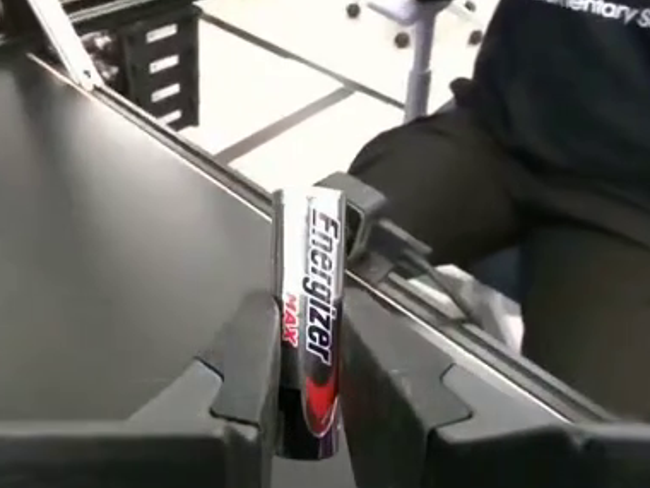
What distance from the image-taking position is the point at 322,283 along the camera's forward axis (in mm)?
103

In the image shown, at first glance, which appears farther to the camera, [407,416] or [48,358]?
[48,358]

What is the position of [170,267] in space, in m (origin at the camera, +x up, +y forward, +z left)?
(-0.017, 0.376, 0.108)

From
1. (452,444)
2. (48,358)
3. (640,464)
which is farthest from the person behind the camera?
(48,358)

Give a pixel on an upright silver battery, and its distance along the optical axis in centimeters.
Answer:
[315, 322], 10.1 centimeters

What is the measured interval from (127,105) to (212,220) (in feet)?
0.645

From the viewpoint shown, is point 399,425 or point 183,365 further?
point 183,365

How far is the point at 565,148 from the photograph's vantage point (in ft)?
1.894

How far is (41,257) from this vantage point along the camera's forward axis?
0.364 m

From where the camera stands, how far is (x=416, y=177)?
0.590 metres

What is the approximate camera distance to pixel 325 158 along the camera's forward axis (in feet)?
5.093

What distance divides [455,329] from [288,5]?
2.293 meters

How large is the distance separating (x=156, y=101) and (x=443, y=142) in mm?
678

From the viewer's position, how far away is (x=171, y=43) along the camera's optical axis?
103.3 cm

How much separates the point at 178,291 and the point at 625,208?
1.439 ft

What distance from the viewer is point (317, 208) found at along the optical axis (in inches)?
4.17

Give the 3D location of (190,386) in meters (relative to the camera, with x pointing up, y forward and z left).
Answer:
(-0.017, 0.067, 0.017)

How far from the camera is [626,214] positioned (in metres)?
0.563
